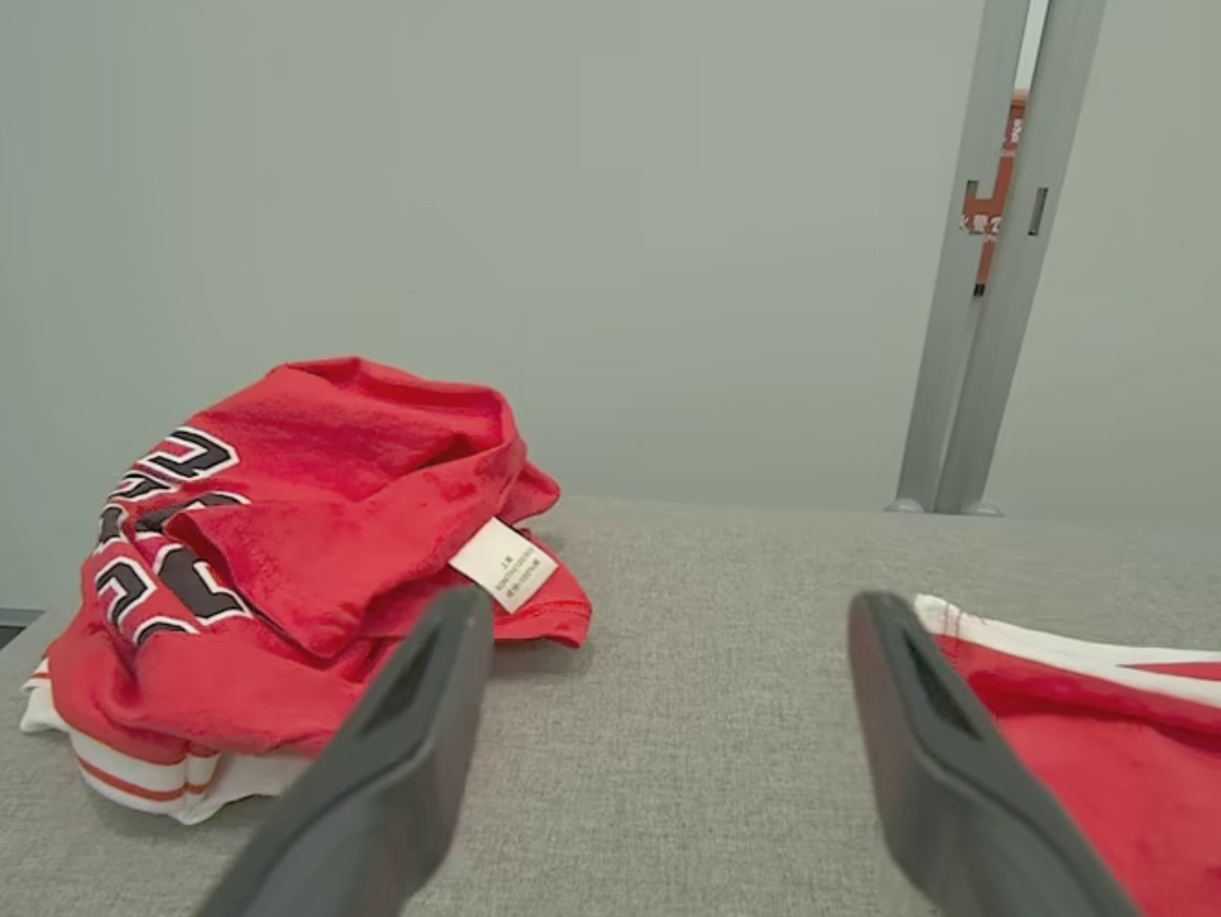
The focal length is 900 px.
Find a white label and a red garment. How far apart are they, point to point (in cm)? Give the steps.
White label: pixel (498, 559), depth ≈ 33.0 cm
Red garment: pixel (294, 513), depth ≈ 32.6 cm
Gap across the image ≈ 7.6 cm
Depth gap = 33.0 - 32.6 = 0.4 cm
Straight-line distance = √(gap across the image² + depth gap²) = √(7.6² + 0.4²) = 7.6 cm
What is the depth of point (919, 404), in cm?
74.5
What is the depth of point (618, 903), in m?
0.245
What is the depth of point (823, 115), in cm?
64.1
